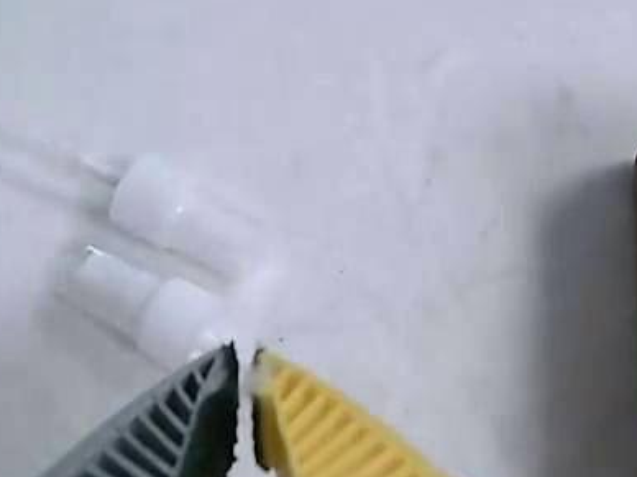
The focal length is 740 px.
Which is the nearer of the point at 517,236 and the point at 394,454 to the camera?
the point at 394,454

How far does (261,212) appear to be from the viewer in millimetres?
234

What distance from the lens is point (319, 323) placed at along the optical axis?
8.51 inches

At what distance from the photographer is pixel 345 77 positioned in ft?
0.864

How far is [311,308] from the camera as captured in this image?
8.60 inches

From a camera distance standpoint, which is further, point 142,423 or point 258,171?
point 258,171

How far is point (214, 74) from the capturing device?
0.860 ft

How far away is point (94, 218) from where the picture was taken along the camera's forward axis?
23.0 cm

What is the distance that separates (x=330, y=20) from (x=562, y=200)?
0.349 ft

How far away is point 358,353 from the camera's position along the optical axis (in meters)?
0.213

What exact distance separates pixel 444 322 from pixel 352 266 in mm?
32

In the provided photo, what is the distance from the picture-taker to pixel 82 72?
0.852ft

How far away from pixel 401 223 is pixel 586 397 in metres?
0.074

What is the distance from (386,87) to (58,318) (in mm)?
135

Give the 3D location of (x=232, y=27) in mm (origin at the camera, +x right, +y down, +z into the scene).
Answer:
(-32, -77, 274)

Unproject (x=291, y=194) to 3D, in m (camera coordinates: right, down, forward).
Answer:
(-0.009, -0.014, 0.238)

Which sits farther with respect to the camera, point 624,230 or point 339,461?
point 624,230

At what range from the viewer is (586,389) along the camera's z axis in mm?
213

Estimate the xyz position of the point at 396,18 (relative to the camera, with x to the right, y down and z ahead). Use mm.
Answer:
(29, -81, 278)

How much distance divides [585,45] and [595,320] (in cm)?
10.9

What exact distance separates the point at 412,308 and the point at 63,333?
0.102m
